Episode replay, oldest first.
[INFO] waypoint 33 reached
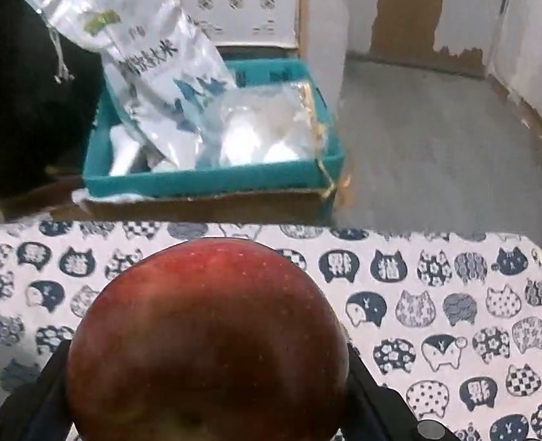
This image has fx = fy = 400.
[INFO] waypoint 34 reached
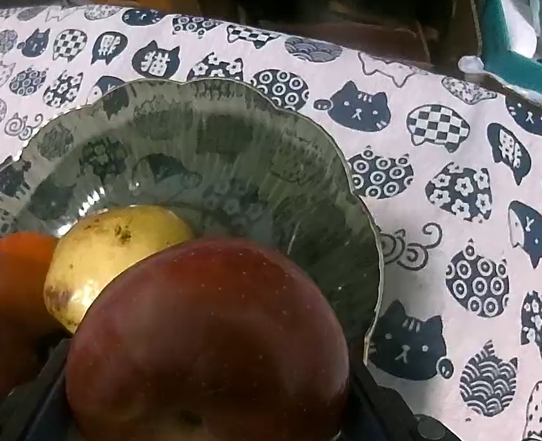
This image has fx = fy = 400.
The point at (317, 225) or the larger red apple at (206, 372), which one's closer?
larger red apple at (206, 372)

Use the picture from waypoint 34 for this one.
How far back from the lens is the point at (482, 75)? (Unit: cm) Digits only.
33.0

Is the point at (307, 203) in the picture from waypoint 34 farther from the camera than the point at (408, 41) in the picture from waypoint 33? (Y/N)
N

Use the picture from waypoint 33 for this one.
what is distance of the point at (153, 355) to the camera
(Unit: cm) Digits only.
7.9

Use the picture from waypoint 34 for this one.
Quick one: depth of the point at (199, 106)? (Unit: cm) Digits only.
24.9

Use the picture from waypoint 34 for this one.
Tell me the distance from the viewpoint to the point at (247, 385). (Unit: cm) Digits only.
8.1

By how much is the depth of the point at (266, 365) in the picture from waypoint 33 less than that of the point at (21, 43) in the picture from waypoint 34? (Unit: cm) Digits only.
23.4

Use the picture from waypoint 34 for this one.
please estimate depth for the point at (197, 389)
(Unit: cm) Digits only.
8.0

